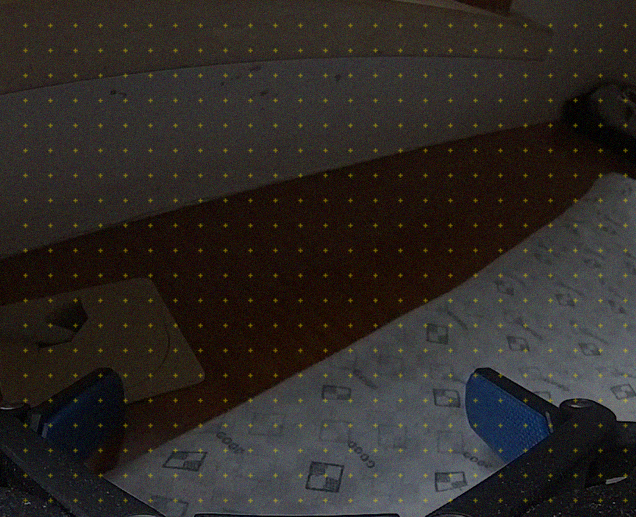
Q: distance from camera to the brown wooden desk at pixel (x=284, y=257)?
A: Approximately 234 mm
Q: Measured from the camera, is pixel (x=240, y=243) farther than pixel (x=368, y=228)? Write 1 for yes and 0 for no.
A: 0
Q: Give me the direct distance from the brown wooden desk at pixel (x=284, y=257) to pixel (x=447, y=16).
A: Approximately 149 mm
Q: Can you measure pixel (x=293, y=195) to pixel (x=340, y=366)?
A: Approximately 127 mm
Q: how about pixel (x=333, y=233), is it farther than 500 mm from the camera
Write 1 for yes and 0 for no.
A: 0
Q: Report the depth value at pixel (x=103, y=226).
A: Approximately 217 mm
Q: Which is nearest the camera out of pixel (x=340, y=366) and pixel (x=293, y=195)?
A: Pixel (x=340, y=366)
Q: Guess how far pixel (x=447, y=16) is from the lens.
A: Approximately 246 mm
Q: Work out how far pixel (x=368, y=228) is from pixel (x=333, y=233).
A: Approximately 21 mm
